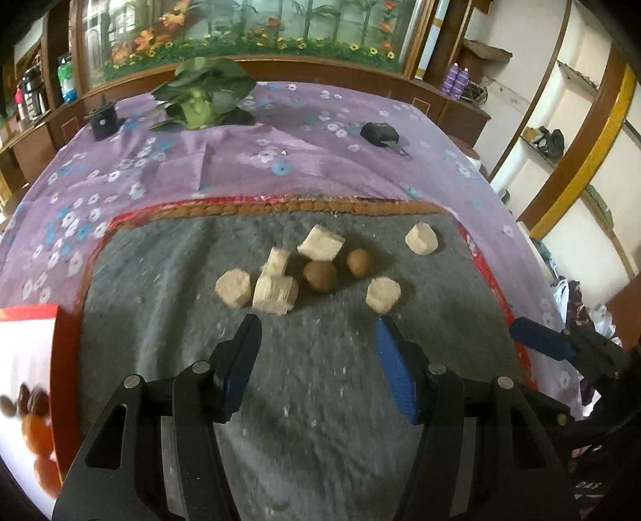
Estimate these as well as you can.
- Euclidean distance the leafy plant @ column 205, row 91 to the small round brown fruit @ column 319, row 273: 29.9 cm
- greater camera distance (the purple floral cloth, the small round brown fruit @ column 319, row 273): the purple floral cloth
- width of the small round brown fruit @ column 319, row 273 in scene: 2.3 cm
